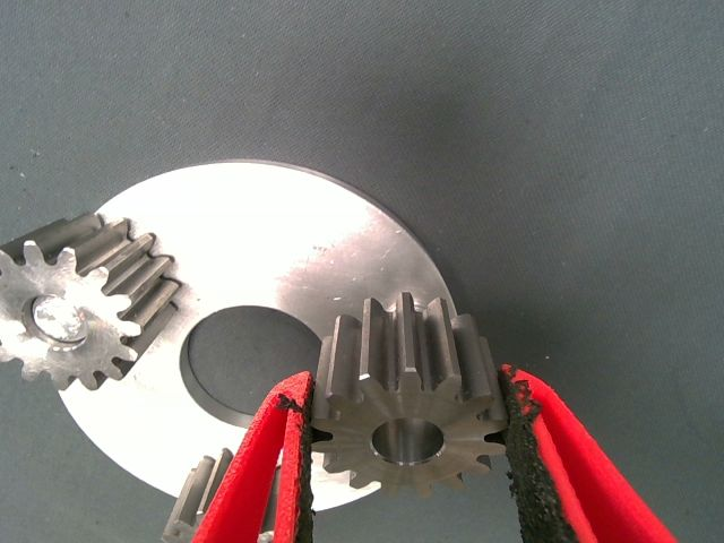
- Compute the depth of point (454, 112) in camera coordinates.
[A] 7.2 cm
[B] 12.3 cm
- [B]
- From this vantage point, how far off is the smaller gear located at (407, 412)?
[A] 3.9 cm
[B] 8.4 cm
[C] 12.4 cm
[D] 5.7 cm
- [B]
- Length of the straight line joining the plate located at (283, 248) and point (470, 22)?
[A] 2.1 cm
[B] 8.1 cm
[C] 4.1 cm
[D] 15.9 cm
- [B]
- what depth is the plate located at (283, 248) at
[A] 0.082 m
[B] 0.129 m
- [B]
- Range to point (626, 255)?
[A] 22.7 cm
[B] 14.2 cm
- [B]
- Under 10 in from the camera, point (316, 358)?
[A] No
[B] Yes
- [B]
